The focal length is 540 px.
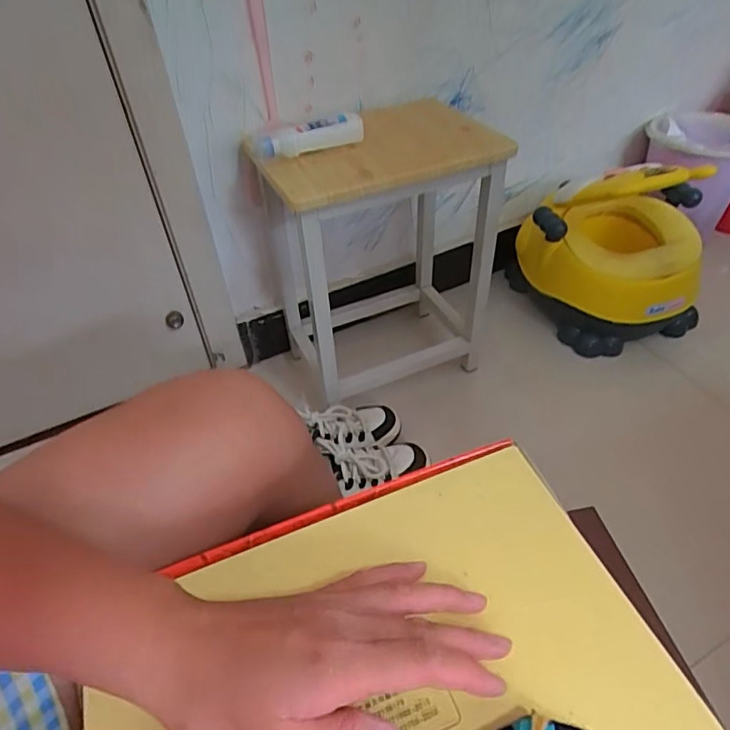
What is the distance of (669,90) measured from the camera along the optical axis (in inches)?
45.55

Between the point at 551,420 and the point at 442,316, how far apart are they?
0.324m

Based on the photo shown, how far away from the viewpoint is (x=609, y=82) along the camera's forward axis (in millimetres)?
1063

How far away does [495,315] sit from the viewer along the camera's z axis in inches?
46.78

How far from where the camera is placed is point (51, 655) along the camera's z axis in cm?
23.4

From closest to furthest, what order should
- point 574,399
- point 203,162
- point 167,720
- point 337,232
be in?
point 167,720
point 203,162
point 337,232
point 574,399

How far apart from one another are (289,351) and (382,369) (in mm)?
254

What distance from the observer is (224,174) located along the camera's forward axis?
875 millimetres

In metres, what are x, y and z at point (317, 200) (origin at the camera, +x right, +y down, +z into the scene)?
(-0.059, -0.205, 0.676)

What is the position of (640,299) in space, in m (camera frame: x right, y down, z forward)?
(0.499, -0.119, 0.979)

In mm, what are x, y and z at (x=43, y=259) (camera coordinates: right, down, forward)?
(-509, -167, 854)

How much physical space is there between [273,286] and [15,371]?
46.3cm

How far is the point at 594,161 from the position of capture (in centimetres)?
120.0

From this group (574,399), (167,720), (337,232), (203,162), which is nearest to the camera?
(167,720)

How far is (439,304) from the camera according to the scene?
115.1 centimetres

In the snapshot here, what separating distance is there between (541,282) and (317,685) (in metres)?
0.996

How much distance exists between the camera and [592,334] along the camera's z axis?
1076mm

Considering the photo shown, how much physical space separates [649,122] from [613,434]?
0.699m

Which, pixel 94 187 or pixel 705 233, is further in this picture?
pixel 705 233

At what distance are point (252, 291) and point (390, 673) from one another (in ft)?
2.919

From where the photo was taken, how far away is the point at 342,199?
0.680m

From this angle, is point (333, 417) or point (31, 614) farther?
point (333, 417)

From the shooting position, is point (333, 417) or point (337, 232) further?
point (337, 232)
